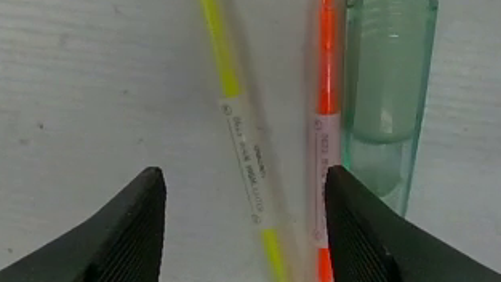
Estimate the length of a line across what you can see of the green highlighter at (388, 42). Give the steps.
Physical span ≈ 2.5 cm
Edge pixels: (347, 38), (431, 47)
Apparent span = √((431 − 347)² + (47 − 38)²) = 84 px
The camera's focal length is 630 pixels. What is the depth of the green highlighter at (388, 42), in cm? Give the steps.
Distance = focal length × physical span / apparent span = 630 × 2.5 / 84 = 18.8 cm
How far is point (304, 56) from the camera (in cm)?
20.1
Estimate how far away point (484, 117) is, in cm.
20.6
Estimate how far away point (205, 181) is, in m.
0.216
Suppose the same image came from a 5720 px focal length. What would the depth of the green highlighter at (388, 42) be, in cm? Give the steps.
Distance = focal length × physical span / apparent span = 5720 × 2.5 / 84 = 170.2 cm
